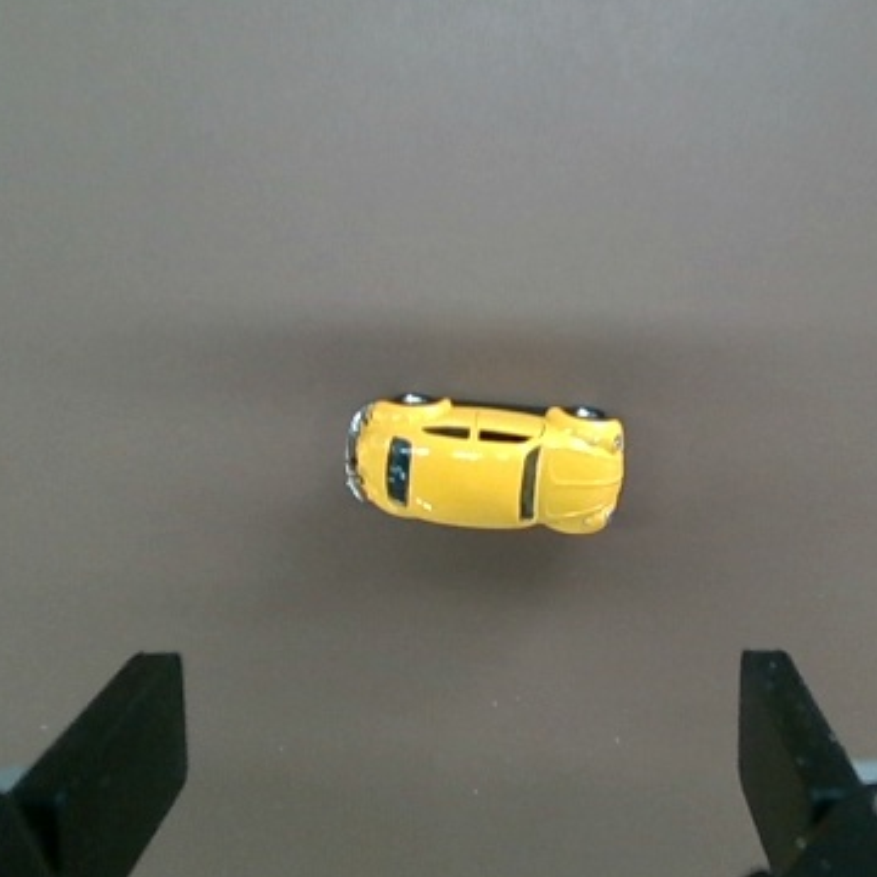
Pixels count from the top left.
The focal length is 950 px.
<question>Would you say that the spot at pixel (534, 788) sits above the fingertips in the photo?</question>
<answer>No.</answer>
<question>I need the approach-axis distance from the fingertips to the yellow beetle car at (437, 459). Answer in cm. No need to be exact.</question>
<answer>It's 19 cm.</answer>
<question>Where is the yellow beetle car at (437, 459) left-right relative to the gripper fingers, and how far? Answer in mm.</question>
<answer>My estimate is 23 mm to the left.</answer>
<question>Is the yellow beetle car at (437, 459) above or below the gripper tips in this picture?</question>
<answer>The yellow beetle car at (437, 459) appears above the gripper tips in the picture.</answer>
